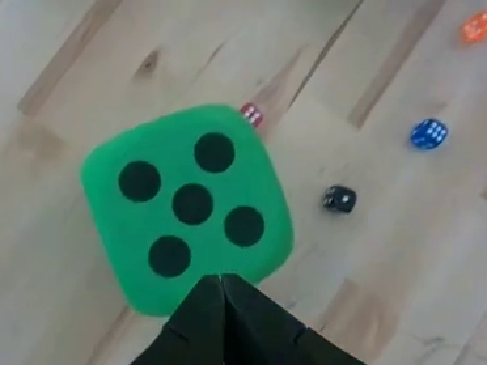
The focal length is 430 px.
The green die at (181, 181) is the destination. Which way should the orange-red die at (481, 26) be pushed: left or right?

Left.

Along the camera's depth axis, is the green die at (181, 181) farther or closer than the orange-red die at (481, 26)?

Closer.

For reaching the green die at (181, 181), does the orange-red die at (481, 26) go up or down in the picture?

Down.

